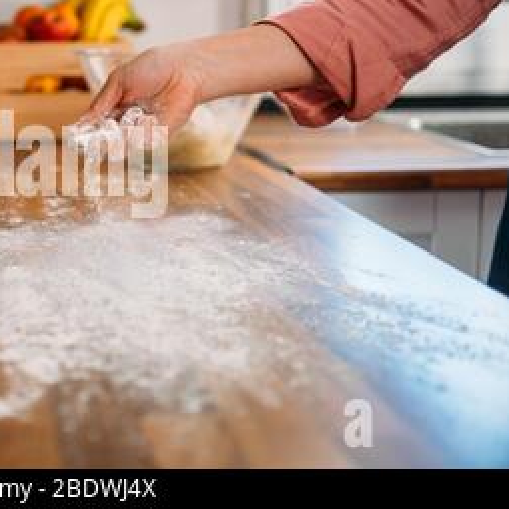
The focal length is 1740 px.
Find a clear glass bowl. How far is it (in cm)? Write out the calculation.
Position in the image: (201, 127)
Endpoints: (79, 59), (237, 147)
Span in the image = √((237 − 79)² + (147 − 59)²) = 181 px
True span ≈ 23.6 cm
Distance = focal length × true span ÷ span in the image = 1740 × 23.6 ÷ 181 = 226.9 cm
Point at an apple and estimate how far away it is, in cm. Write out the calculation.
Position in the image: (55, 25)
Endpoints: (27, 31), (77, 21)
Span in the image = √((77 − 27)² + (31 − 21)²) = 51 px
True span ≈ 7.6 cm
Distance = focal length × true span ÷ span in the image = 1740 × 7.6 ÷ 51 = 259.3 cm
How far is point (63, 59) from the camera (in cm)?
251.4
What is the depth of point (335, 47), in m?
1.914
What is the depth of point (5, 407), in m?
1.430
